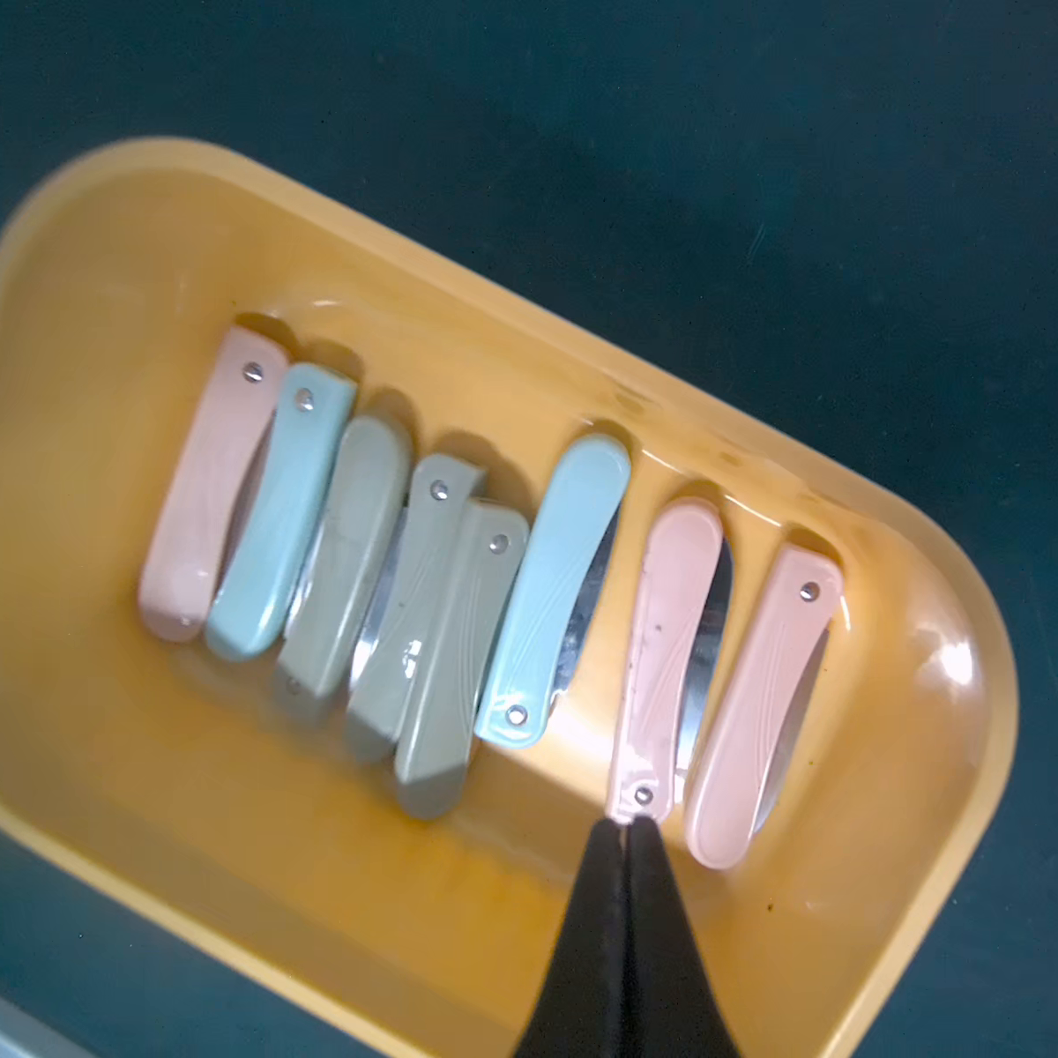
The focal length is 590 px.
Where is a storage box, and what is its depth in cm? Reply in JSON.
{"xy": [116, 747], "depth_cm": 17.3}
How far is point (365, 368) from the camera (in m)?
0.190
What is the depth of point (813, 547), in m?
0.178
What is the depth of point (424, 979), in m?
0.158
